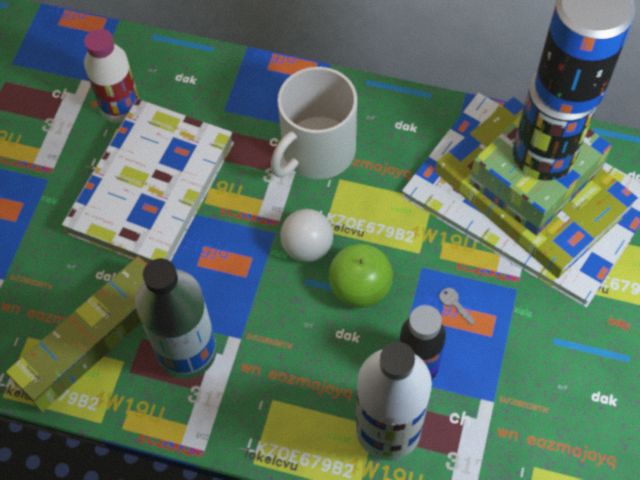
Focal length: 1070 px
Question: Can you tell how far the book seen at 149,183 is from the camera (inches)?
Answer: 46.8 inches

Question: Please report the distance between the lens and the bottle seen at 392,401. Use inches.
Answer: 36.6 inches

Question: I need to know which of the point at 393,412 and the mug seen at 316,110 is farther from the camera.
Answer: the mug seen at 316,110

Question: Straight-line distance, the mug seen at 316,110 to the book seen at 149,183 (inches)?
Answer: 8.3 inches

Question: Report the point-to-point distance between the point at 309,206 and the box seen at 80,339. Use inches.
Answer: 11.5 inches

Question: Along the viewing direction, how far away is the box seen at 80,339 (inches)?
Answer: 42.9 inches

